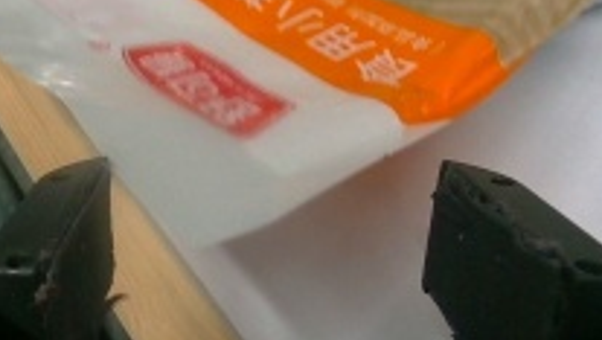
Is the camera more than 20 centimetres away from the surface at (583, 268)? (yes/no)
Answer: no
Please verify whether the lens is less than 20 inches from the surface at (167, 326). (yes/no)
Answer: yes
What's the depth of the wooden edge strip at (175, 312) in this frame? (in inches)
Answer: The camera is 6.1 inches from the wooden edge strip at (175, 312).
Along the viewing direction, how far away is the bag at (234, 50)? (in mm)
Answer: I'd say 153 millimetres.
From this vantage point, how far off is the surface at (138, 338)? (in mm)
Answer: It's roughly 155 millimetres from the lens.
